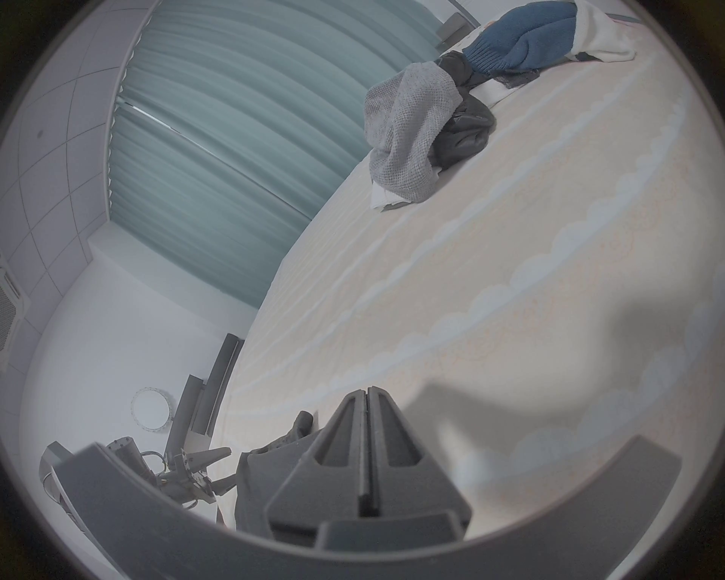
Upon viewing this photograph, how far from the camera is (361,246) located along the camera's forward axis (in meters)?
0.287

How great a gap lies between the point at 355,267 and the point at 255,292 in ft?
7.664

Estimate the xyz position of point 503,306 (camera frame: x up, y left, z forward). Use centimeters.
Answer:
(-0.9, -7.5, 8.9)

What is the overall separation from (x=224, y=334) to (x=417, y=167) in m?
2.679

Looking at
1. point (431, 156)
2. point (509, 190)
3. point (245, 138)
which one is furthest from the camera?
point (245, 138)

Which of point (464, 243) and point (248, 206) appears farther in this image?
point (248, 206)

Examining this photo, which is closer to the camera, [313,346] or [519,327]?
[519,327]

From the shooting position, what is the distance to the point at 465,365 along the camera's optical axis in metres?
0.092

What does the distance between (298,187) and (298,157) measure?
0.224 metres

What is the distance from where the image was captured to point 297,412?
0.643 feet

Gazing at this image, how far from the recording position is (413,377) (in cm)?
11.3

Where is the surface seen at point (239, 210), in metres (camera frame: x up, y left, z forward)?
(0.689, 1.054, 1.448)

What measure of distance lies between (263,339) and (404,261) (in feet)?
1.755

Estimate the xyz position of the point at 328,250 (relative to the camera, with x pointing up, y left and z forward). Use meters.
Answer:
(0.092, 0.077, 0.438)

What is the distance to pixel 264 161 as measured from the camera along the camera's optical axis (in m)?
1.174

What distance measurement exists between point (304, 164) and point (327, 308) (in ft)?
4.462

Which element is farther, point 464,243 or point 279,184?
point 279,184

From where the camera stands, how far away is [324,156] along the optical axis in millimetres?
1176

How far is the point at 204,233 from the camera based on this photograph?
1.585 meters

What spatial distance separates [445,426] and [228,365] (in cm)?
256.9

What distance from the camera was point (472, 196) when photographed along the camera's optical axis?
145mm

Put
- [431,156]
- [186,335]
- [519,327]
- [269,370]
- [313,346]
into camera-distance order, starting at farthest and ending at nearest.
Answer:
1. [186,335]
2. [269,370]
3. [313,346]
4. [431,156]
5. [519,327]

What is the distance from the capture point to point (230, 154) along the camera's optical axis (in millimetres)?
1105
